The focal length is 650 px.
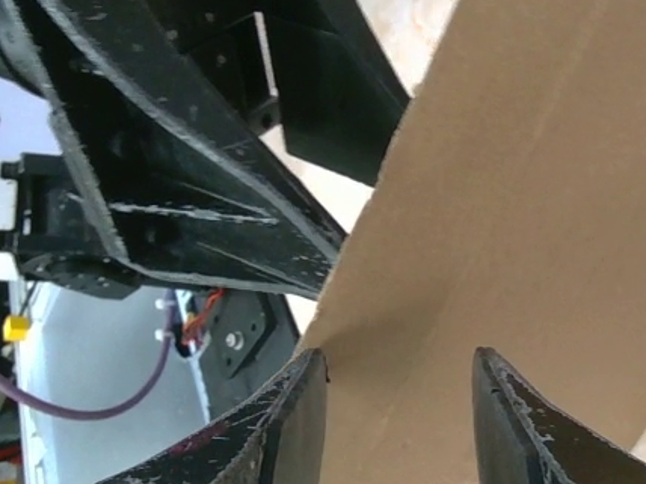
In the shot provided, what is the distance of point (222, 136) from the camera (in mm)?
163

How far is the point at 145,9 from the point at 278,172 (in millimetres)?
48

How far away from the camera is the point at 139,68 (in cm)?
15.8

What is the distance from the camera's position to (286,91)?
0.22 m

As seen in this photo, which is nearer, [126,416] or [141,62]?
[141,62]

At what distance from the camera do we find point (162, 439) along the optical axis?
575mm

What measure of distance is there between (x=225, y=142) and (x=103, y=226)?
57mm

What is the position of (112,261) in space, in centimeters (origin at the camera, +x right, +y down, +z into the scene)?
(-13.6, 1.4, 45.3)

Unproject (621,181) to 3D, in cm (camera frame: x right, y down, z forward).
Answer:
(7.6, -1.6, 15.8)

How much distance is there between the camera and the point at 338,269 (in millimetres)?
137

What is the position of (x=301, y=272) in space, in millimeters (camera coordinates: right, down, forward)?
(-5, 8, 179)

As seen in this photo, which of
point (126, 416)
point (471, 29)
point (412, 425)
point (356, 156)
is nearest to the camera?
point (471, 29)

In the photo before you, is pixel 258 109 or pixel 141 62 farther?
pixel 258 109

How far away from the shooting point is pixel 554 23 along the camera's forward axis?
0.13 meters

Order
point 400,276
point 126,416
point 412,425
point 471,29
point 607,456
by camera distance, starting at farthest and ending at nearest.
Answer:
point 126,416 > point 412,425 > point 400,276 > point 471,29 > point 607,456

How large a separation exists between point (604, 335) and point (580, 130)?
76mm

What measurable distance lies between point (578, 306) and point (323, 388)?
0.271 feet

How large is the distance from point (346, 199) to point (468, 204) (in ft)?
0.87

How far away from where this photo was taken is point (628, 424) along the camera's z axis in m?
0.23

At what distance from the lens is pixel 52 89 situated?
0.553 feet

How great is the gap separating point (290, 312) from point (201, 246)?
0.26 metres

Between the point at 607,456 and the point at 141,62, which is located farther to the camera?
the point at 141,62

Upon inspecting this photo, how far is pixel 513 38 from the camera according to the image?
12.3 cm
